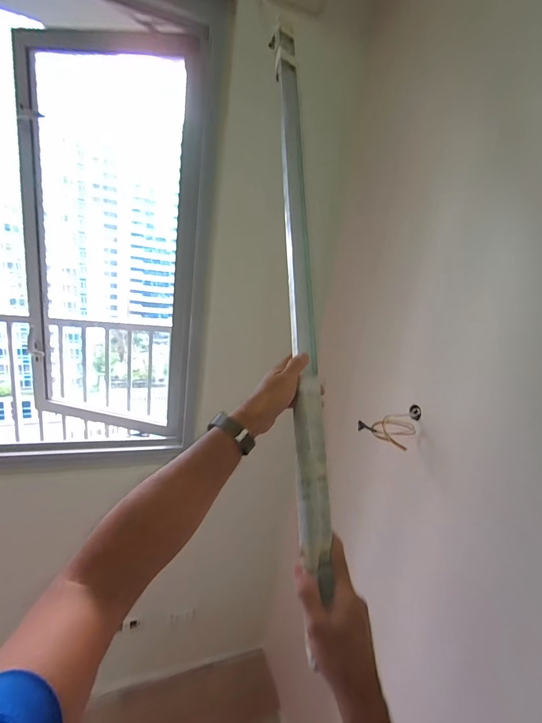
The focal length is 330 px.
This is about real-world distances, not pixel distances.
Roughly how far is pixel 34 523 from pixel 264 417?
1667 millimetres

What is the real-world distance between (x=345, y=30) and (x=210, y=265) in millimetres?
659

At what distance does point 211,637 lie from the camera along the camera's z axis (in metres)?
1.348

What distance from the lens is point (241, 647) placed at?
1349mm

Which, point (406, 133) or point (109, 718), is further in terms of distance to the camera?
point (109, 718)

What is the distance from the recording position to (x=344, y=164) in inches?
34.30

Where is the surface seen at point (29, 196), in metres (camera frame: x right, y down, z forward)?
(-0.755, -0.515, 1.027)

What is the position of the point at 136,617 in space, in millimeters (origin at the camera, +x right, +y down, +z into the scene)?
(-522, 995, 1278)

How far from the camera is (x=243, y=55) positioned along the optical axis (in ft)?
2.627

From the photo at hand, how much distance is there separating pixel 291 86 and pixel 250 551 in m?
1.632

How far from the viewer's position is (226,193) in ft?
2.957

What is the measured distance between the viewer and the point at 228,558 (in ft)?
4.819

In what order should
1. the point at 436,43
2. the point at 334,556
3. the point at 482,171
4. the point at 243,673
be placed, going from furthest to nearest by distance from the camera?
1. the point at 243,673
2. the point at 436,43
3. the point at 482,171
4. the point at 334,556

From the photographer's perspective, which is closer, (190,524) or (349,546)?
(190,524)

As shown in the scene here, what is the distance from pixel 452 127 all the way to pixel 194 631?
183.7 centimetres

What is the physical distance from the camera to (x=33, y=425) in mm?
2145

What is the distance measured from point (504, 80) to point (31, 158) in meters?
1.226

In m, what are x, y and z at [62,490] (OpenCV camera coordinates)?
(-0.976, 0.606, 1.537)

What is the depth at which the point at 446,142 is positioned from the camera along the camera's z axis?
66.0 cm

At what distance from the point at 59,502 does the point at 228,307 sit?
51.46 inches

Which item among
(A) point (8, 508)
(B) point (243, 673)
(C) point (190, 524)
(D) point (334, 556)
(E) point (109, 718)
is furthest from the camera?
(A) point (8, 508)

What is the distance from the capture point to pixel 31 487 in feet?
4.851

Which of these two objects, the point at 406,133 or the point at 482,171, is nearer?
the point at 482,171
